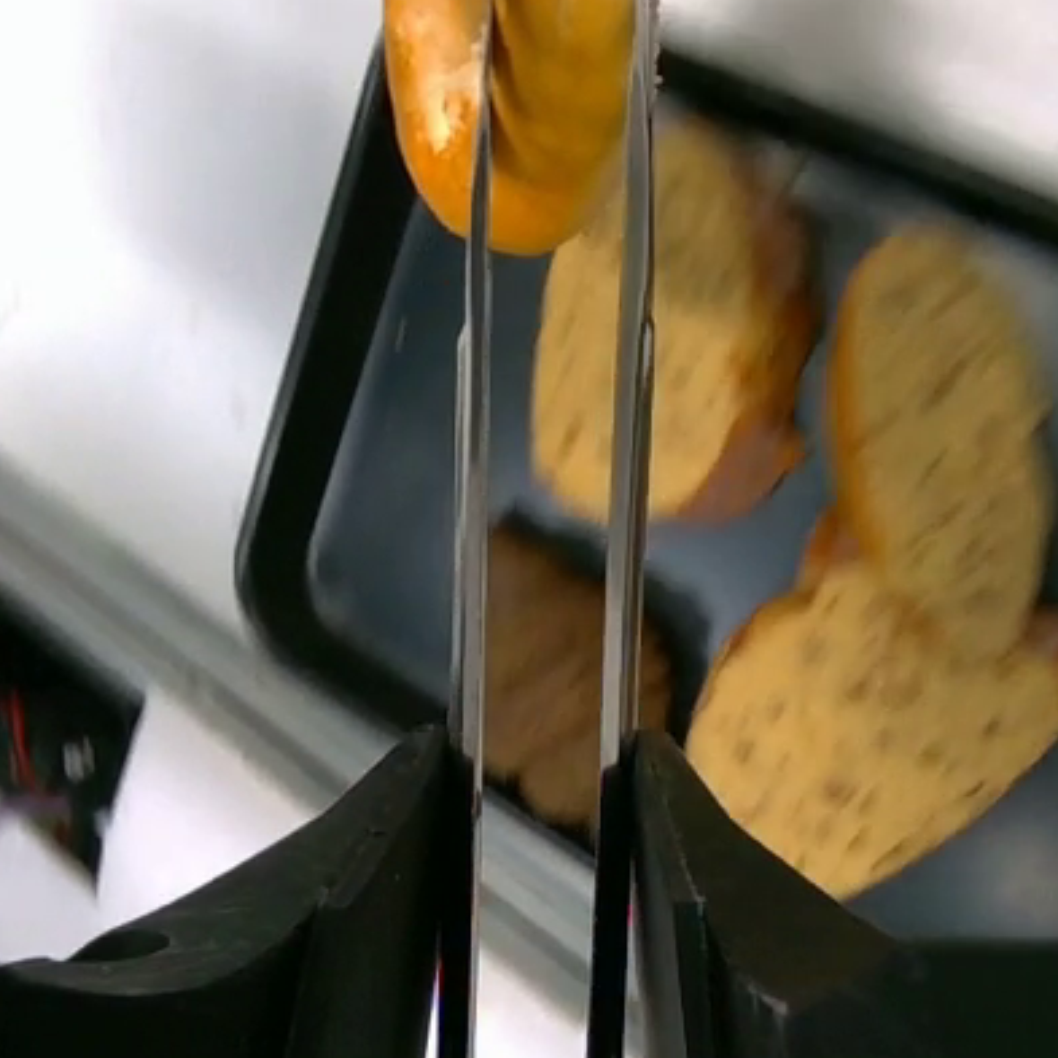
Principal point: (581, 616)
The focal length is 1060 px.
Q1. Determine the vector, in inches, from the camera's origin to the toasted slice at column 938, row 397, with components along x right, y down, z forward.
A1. (3.5, -2.1, 10.2)

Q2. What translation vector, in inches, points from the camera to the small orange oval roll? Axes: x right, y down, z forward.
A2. (-0.1, -3.8, 6.8)

